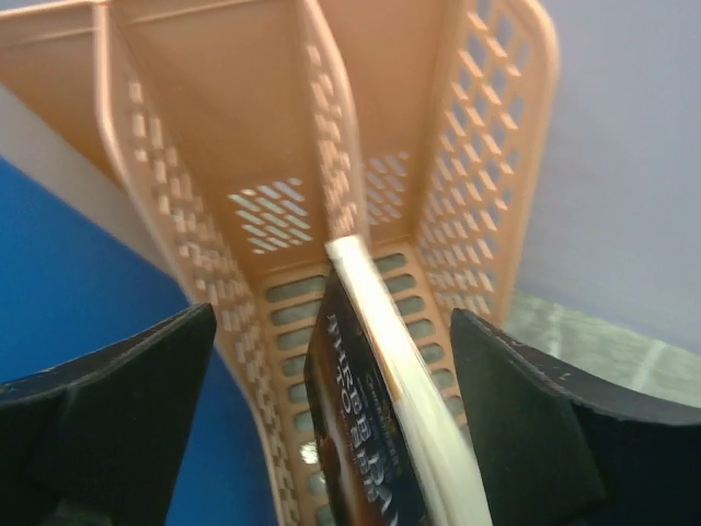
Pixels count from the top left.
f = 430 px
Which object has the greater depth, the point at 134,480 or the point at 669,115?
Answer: the point at 669,115
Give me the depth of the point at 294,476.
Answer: about 0.328 m
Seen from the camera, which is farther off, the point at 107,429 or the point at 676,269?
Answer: the point at 676,269
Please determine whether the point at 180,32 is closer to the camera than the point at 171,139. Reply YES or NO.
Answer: YES
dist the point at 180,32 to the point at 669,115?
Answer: about 0.246 m
